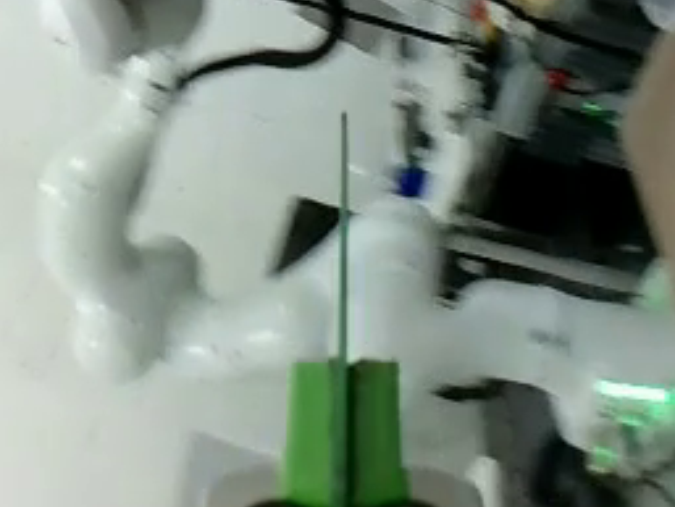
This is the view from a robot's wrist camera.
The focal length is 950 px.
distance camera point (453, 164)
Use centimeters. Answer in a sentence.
In this image, the depth of point (453, 164) is roughly 219.7 cm.
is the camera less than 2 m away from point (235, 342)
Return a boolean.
True
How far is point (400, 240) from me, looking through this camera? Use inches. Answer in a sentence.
Seen from the camera, point (400, 240) lies at a depth of 39.3 in.
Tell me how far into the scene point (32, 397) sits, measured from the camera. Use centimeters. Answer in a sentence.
From the viewpoint of this photo, point (32, 397) is 303.0 cm away.
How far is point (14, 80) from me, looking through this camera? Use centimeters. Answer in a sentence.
The estimated depth of point (14, 80) from the camera is 362.0 cm.
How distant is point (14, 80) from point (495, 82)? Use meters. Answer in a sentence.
Between point (495, 82) and point (14, 80), the distance is 2.269 m.
